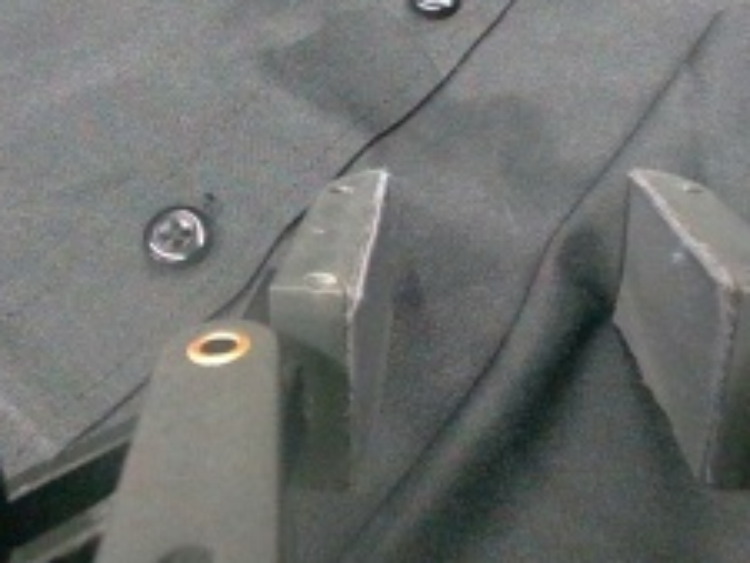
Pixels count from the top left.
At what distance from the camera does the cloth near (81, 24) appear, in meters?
0.152

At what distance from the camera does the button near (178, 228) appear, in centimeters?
11.6

